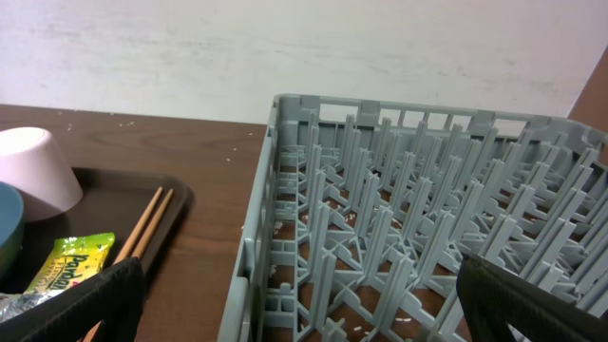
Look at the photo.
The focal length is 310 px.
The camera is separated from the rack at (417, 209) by 0.331 m.
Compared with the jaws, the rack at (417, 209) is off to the right.
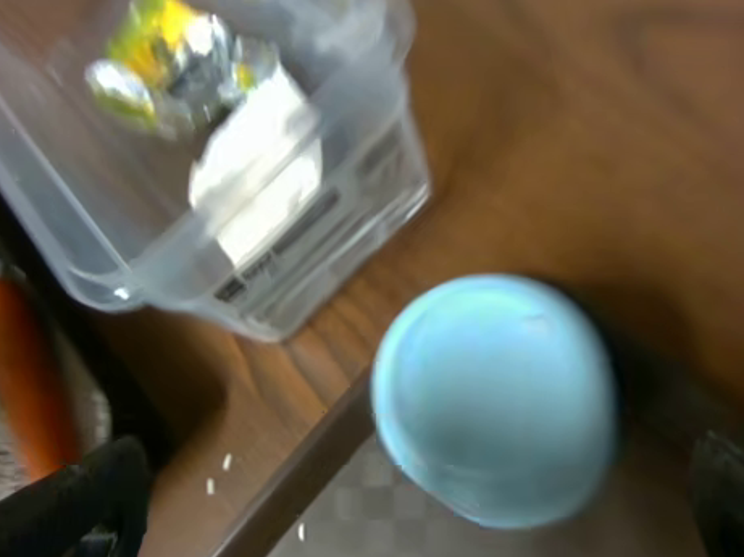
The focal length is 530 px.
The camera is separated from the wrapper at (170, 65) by 0.292 m.
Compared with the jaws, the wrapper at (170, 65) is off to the left.
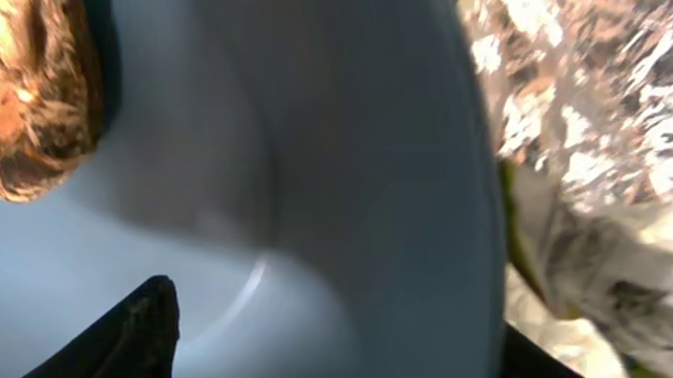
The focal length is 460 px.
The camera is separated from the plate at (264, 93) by 0.100 m.
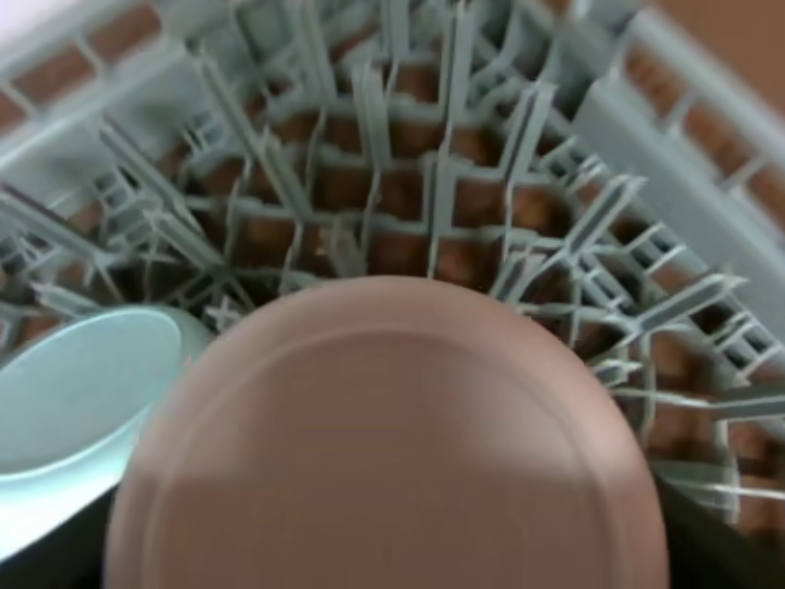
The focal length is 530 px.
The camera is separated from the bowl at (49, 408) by 0.189 m.
